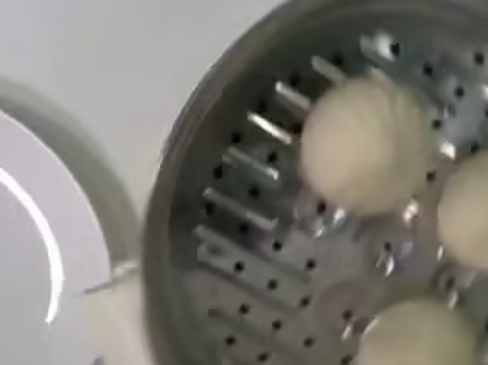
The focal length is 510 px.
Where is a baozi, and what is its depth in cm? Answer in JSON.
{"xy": [367, 132], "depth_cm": 26.0}
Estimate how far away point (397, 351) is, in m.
0.314
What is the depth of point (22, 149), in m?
0.409
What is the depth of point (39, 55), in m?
0.411
